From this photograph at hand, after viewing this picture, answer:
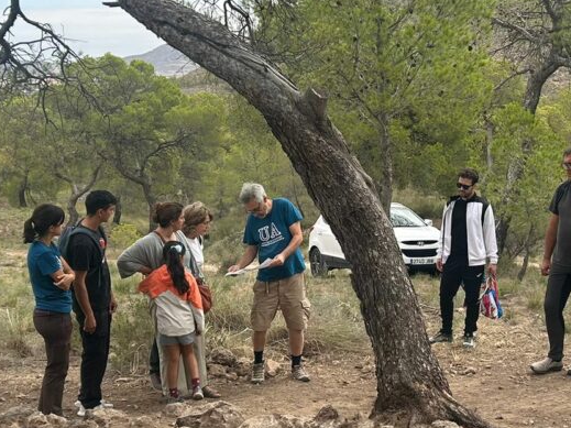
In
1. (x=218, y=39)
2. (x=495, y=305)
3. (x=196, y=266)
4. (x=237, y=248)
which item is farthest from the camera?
(x=237, y=248)

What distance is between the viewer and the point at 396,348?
187 inches

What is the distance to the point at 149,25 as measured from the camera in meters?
5.11

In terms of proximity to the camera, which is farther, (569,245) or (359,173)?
(569,245)

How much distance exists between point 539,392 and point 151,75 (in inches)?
1193

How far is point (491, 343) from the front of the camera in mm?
7763

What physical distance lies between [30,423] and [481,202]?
432cm

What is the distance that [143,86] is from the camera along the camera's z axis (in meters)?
34.1

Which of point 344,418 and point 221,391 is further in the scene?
point 221,391

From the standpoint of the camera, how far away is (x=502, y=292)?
1173 centimetres

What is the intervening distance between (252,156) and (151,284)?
77.3ft

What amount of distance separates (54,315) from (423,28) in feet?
25.9

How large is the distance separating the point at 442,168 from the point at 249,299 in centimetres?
999

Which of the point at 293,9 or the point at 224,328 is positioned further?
the point at 224,328

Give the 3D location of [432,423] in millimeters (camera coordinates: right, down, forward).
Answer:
(813, 1151, 4503)

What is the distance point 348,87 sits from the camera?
41.3 feet

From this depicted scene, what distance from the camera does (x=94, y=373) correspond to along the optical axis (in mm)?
5681

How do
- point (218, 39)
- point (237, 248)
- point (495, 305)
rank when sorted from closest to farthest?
1. point (218, 39)
2. point (495, 305)
3. point (237, 248)

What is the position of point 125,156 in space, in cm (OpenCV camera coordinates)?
(-630, -226, 3276)

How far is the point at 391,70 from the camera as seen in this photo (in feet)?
39.2

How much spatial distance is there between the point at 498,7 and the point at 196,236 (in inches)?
529

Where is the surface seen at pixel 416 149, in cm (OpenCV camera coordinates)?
(303, -150, 1894)

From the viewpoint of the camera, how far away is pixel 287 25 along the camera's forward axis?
6415mm
